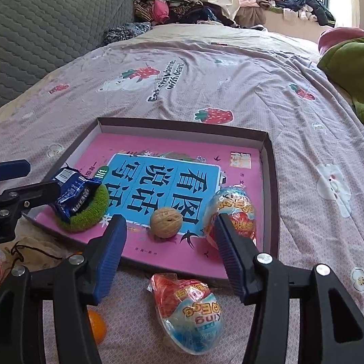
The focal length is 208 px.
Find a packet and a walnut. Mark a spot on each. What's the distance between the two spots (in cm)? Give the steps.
Packet: pixel (73, 190), depth ~ 22.3 cm
Walnut: pixel (166, 222), depth ~ 20.3 cm
Difference across the image ~ 11.2 cm
Depth difference = 22.3 - 20.3 = 2.0 cm
Total distance = sqrt(difference across the image**2 + depth difference**2) = sqrt(11.2**2 + 2.0**2) = 11.4 cm
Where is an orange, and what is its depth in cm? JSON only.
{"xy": [96, 326], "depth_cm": 12.9}
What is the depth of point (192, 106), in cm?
41.6
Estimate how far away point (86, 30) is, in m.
0.947
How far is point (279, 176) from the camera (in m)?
0.269
